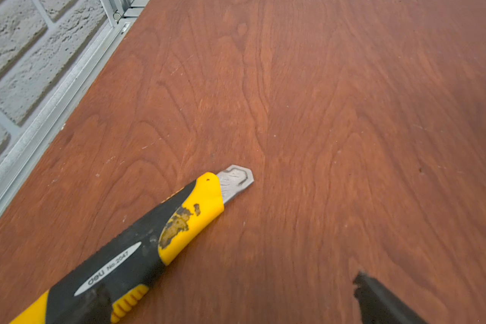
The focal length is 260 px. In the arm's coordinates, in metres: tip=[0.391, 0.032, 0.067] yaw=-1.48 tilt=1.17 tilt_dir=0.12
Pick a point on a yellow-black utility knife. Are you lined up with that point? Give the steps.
Yellow-black utility knife: pixel (127, 264)
Where the gripper would land if it went straight down: (245, 315)
Offset right in the image ≈ -0.062 m
Offset up in the image ≈ 0.020 m
Image right, in the arm's axes = (cos(yaw), sin(yaw)) = (cos(-1.48), sin(-1.48)) = (0.091, -0.996)
Image up, in the arm's axes = (-sin(yaw), cos(yaw)) = (0.996, 0.091)
Move = offset right × image right + offset up × image up = -0.062 × (0.091, -0.996) + 0.020 × (0.996, 0.091) = (0.014, 0.064) m
Target = tip + move = (0.391, 0.032) + (0.014, 0.064) = (0.405, 0.096) m
Length of the move = √(0.014² + 0.064²) = 0.066 m
Lined up (within 0.02 m)? 0.066 ≥ 0.02, so no
